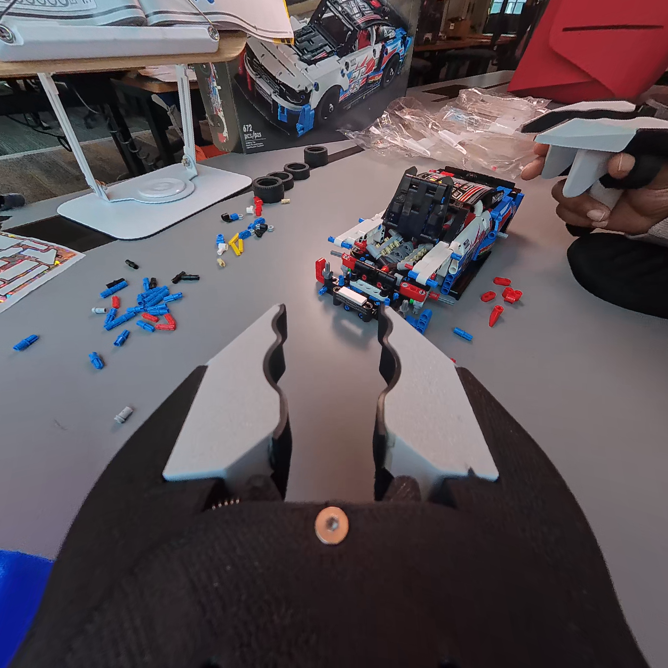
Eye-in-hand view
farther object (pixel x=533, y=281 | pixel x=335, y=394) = pixel x=533, y=281
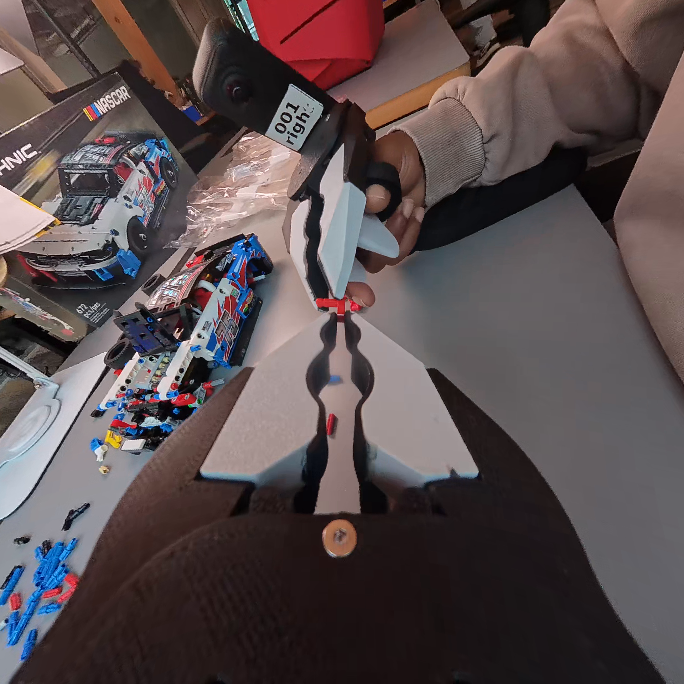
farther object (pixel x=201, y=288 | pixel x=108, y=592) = pixel x=201, y=288
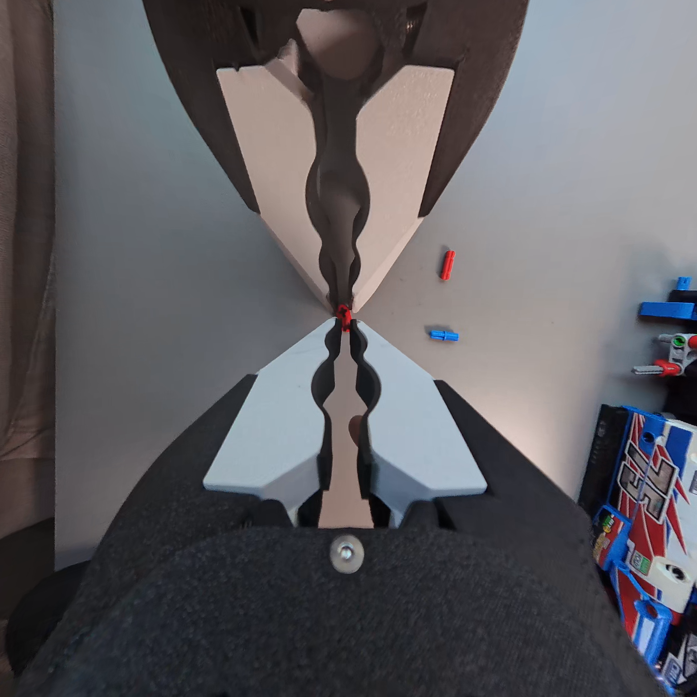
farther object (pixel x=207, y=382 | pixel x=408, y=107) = pixel x=207, y=382
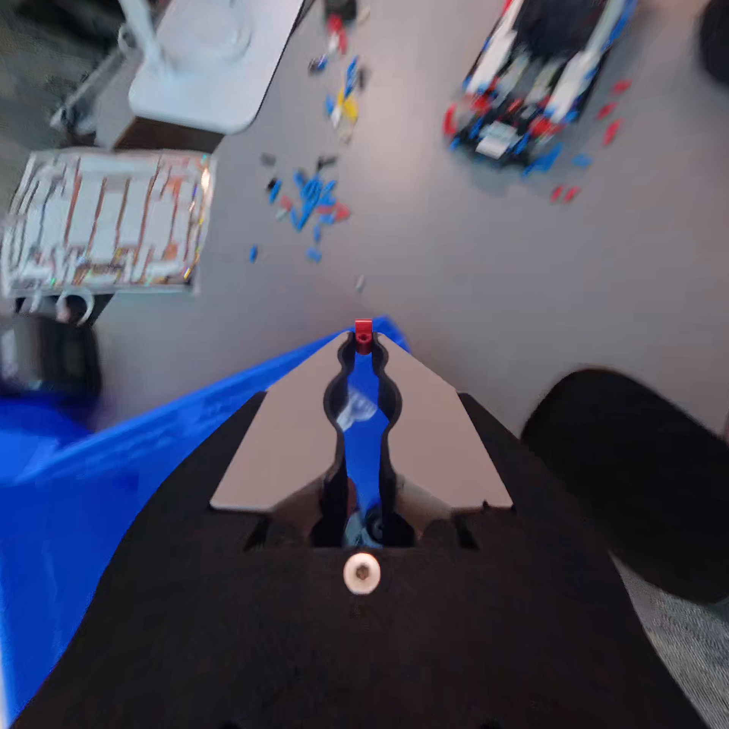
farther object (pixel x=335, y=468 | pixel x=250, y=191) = pixel x=250, y=191
